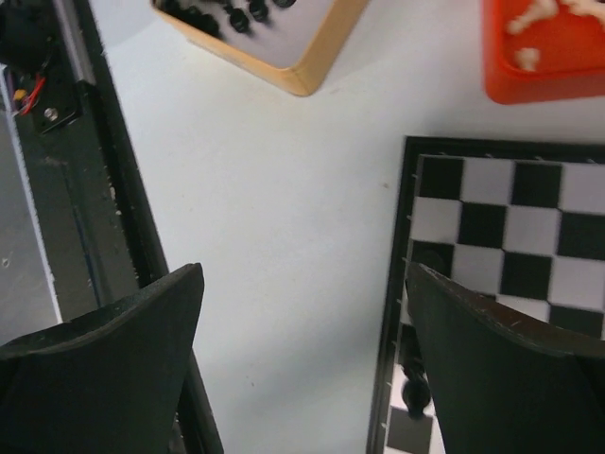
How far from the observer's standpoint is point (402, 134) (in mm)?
334

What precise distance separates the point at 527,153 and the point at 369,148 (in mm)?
129

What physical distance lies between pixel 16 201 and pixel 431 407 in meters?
0.535

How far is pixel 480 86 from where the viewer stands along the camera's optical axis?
31.6cm

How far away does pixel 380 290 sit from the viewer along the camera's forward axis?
33.5 centimetres

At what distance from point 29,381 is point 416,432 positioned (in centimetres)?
31.5

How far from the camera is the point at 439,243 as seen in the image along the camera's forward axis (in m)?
0.302

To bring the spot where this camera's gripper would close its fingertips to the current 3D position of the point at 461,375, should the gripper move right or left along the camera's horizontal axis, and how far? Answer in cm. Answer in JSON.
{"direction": "right", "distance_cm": 4.2}

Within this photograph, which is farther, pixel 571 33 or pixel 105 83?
pixel 105 83

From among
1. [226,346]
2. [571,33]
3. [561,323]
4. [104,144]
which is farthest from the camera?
[104,144]

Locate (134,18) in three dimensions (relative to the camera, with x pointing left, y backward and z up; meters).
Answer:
(0.203, -0.431, 0.248)

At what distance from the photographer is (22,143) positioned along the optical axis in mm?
468

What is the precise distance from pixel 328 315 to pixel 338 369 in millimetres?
50

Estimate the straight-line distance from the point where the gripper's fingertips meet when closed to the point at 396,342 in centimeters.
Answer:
19.4

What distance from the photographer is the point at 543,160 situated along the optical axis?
0.925 ft

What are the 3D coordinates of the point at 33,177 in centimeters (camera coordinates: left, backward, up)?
(34.4, -46.1, 6.5)

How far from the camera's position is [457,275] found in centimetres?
29.7

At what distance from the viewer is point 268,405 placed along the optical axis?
1.193ft

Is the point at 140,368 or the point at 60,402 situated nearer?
the point at 60,402

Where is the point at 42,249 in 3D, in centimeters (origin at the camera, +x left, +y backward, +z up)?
(32.7, -45.2, -2.5)

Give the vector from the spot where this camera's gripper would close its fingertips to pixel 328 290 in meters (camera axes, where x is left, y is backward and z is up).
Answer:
(-0.022, -0.200, -0.041)

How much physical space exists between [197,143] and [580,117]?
355mm

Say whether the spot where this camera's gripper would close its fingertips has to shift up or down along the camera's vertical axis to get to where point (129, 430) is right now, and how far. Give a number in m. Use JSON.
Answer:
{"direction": "down", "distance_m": 0.031}

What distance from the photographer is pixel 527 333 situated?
0.077 meters

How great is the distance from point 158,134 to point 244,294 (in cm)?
20.5

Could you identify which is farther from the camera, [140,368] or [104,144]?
[104,144]

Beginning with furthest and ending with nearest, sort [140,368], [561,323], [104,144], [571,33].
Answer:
[104,144]
[571,33]
[561,323]
[140,368]
